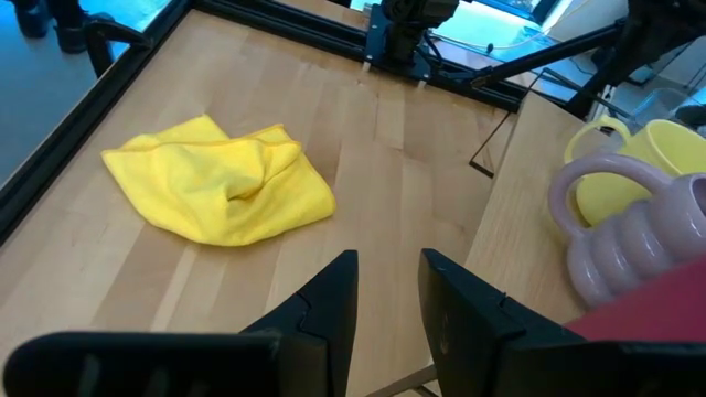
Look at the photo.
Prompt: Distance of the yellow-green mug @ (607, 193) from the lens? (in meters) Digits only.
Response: 0.297

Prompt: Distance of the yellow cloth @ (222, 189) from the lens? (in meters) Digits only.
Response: 0.350

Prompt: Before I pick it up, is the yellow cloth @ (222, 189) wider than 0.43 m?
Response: no

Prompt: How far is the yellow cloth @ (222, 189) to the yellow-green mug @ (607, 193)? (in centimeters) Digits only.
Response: 34.6

